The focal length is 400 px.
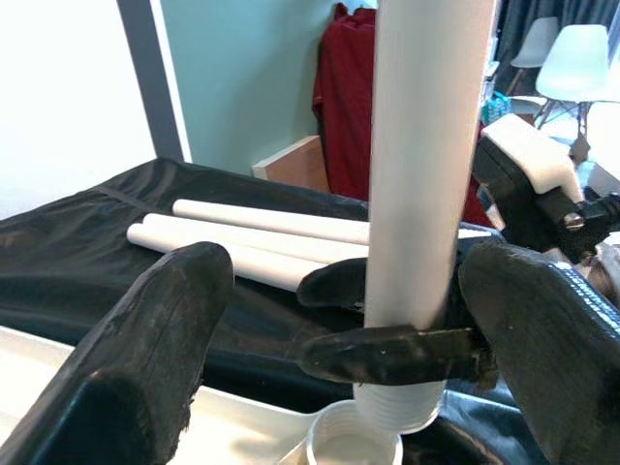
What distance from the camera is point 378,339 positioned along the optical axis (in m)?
0.153

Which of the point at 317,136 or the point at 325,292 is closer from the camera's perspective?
the point at 325,292

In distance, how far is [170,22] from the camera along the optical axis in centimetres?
74.0

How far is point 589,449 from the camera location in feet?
0.204

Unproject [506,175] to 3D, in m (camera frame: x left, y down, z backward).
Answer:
(-0.088, -0.025, -0.180)

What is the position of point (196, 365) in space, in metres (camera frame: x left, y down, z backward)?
(0.024, 0.027, -0.077)

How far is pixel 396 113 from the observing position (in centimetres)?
13.0

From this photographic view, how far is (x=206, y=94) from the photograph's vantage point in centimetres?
83.9

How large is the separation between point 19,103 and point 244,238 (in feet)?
1.290

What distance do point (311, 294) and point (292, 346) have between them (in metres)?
0.111

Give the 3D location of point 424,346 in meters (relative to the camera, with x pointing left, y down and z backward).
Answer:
(-0.042, 0.045, -0.152)

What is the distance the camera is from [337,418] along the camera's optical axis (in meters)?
0.244

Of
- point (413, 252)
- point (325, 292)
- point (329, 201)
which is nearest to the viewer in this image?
point (413, 252)

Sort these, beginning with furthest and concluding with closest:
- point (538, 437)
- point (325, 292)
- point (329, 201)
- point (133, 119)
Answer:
point (133, 119), point (329, 201), point (325, 292), point (538, 437)

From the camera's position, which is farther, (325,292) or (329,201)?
(329,201)

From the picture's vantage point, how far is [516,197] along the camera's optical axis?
18.1 centimetres

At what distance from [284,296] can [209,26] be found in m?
0.685

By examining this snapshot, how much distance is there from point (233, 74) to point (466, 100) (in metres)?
0.851

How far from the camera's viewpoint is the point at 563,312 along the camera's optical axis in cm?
6.7

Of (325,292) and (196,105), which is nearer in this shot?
(325,292)

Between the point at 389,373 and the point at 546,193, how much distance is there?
0.109 metres

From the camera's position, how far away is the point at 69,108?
1.940ft

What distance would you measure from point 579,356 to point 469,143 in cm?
8.7
